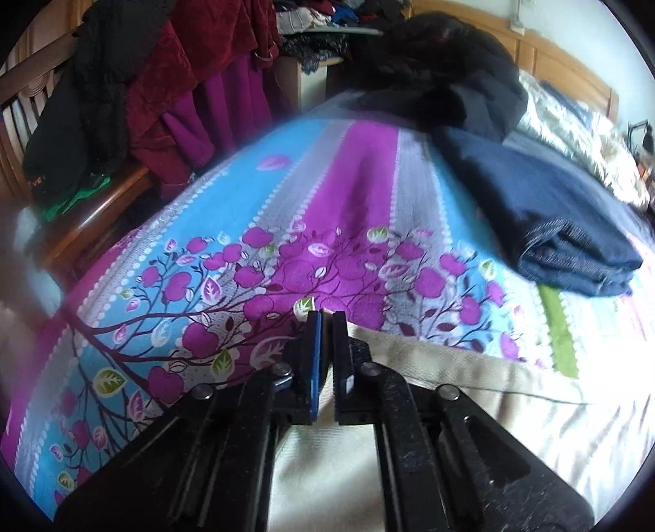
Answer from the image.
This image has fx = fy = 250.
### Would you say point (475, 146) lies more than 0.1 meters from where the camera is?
yes

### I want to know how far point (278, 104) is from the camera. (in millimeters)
Somewhere near 682 millimeters.

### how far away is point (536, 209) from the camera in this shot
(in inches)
Depth: 7.2 inches.

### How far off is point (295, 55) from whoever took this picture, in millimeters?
Looks like 585 millimeters.

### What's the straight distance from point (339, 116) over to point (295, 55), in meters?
Roughly 0.432 meters.

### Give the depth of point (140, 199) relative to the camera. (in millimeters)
It's 434 millimeters away.

